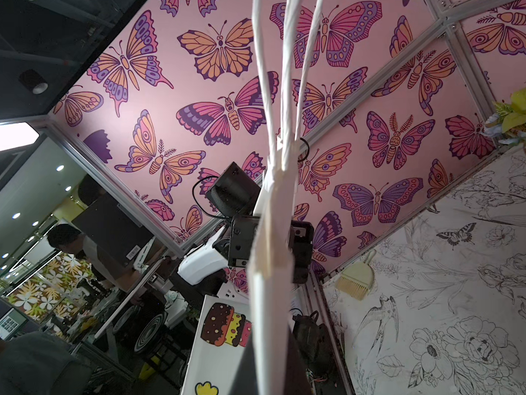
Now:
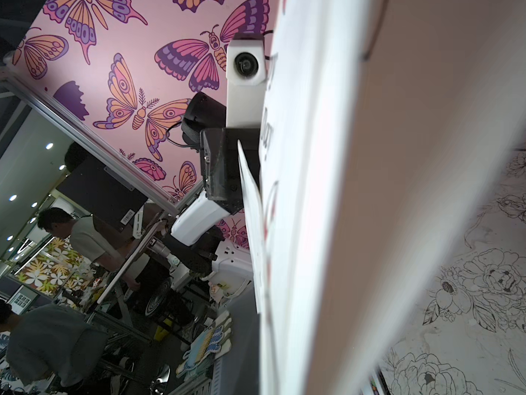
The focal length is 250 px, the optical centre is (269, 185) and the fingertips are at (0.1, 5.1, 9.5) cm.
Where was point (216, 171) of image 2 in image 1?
[234, 243]
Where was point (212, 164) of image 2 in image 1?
[233, 239]
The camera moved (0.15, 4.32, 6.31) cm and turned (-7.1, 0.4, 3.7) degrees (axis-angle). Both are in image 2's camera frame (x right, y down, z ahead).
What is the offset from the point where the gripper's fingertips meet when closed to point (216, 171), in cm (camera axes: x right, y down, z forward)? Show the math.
Same point in image 1: (234, 243)
Lens distortion: small, but non-square pixels can throw off triangulation
Depth by eye ≈ 24.3 cm
Right of the camera = (x − centre x) × depth ÷ focal length = (216 − 269) × 24.3 ÷ 250 = -5.2 cm
Down from the camera = (y − centre y) × depth ÷ focal length = (171 − 185) × 24.3 ÷ 250 = -1.4 cm
Offset = (right, down, depth) − fingertips = (-5.2, -1.4, 24.3) − (0.1, 5.1, 9.5) = (-5.3, -6.5, 14.8) cm
Between the fingers? no
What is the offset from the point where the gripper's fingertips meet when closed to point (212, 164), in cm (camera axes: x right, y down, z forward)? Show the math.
Same point in image 1: (233, 239)
Lens distortion: small, but non-square pixels can throw off triangulation
Depth by eye ≈ 23.8 cm
Right of the camera = (x − centre x) × depth ÷ focal length = (212 − 269) × 23.8 ÷ 250 = -5.4 cm
Down from the camera = (y − centre y) × depth ÷ focal length = (164 − 185) × 23.8 ÷ 250 = -2.0 cm
Offset = (right, down, depth) − fingertips = (-5.4, -2.0, 23.8) − (0.1, 5.1, 9.5) = (-5.5, -7.1, 14.3) cm
Between the fingers? no
